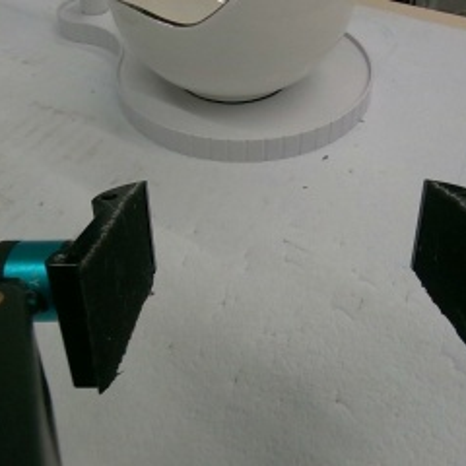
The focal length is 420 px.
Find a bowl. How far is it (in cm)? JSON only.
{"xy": [232, 43], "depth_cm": 19.2}
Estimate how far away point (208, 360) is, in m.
0.164
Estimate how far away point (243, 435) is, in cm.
14.6
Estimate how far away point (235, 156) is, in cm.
23.4
